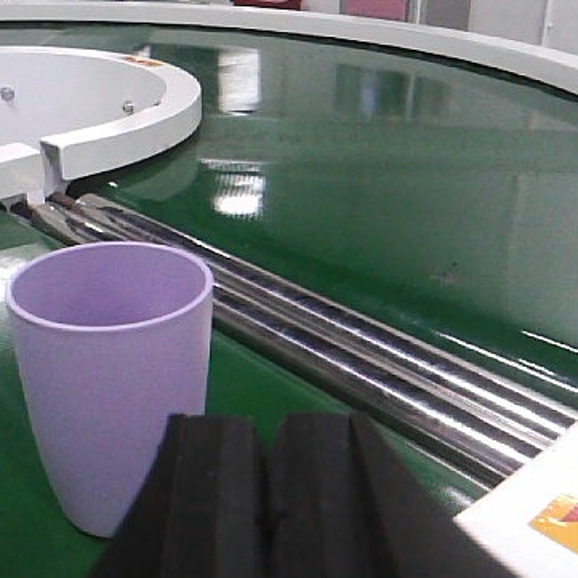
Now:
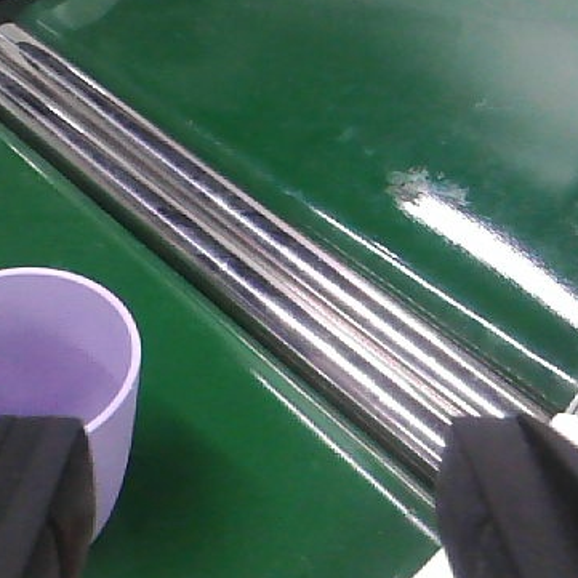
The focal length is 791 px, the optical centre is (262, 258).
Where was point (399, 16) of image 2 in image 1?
[425, 174]
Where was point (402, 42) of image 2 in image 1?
[430, 188]
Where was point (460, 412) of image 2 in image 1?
[522, 427]
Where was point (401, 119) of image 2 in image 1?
[435, 234]
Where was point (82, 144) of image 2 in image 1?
hidden
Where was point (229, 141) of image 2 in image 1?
[282, 255]
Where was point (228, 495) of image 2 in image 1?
hidden
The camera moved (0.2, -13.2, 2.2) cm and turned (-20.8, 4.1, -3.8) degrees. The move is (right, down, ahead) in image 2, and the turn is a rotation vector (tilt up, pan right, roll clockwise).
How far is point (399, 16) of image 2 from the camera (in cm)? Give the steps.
In image 1: (425, 174)
Lens distortion: small
With the camera's turn undone = (425, 174) rotated by (20.8, -4.1, 3.8) degrees = (397, -128)
Parallax in y = -128 − 16 = -144 px
Pixels from centre = -128 − 258 = -386 px
Depth = (focal length × move down − pixels from centre × move ahead) / parallax = (791 × (-13.2) − (-386) × 2.2) / (-144) = (-10441.2 − (-849.2)) / (-144) = -9592 / (-144) = 66.6 cm
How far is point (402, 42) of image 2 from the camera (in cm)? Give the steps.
In image 1: (430, 188)
Lens distortion: small
With the camera's turn undone = (430, 188) rotated by (20.8, -4.1, 3.8) degrees = (400, -111)
Parallax in y = -111 − 42 = -153 px
Pixels from centre = -111 − 258 = -369 px
Depth = (focal length × move down − pixels from centre × move ahead) / parallax = (791 × (-13.2) − (-369) × 2.2) / (-153) = (-10441.2 − (-811.8)) / (-153) = -9629.4 / (-153) = 62.9 cm
